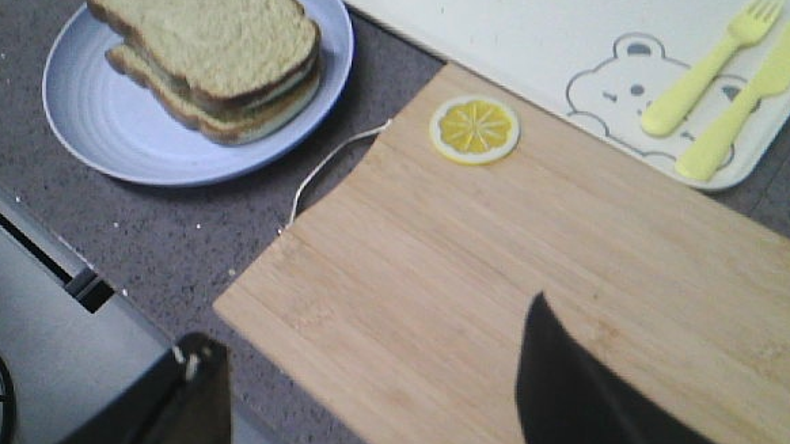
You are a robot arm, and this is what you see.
- Is the sandwich closest to the right or left edge of the photo?
- left
- To slide the sandwich to the horizontal centre of the photo, which way should it move, left or right?
- right
